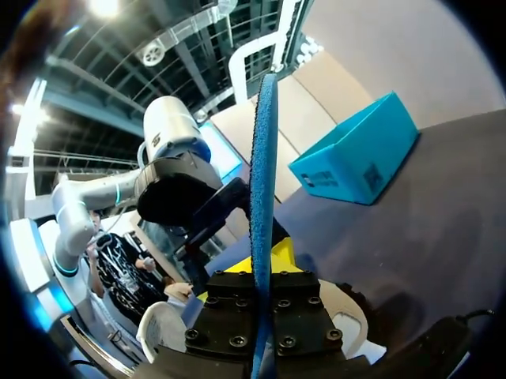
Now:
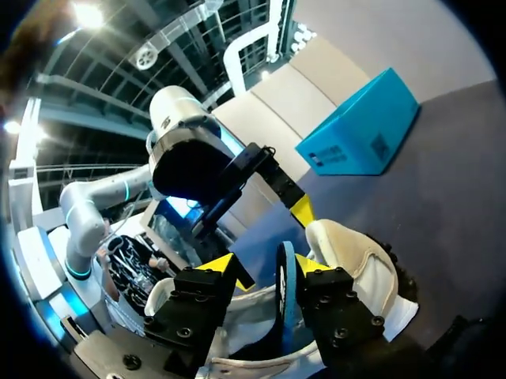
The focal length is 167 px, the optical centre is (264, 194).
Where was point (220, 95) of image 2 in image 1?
[222, 100]
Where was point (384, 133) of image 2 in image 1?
[378, 163]
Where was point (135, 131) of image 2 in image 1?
[134, 127]
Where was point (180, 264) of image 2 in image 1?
[167, 266]
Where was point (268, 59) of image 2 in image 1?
[272, 68]
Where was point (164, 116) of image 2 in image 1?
[155, 132]
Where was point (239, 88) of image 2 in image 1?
[240, 95]
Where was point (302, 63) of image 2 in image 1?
[305, 76]
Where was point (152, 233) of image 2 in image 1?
[141, 233]
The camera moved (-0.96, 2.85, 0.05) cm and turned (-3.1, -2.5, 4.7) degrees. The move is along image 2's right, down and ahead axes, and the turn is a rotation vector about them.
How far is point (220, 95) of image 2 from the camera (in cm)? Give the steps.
Same point in image 1: (222, 100)
Lens distortion: too large to triangulate
Depth: about 491.4 cm
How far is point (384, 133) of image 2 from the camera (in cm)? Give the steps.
Same point in image 1: (378, 163)
Lens distortion: too large to triangulate
Depth: about 26.2 cm
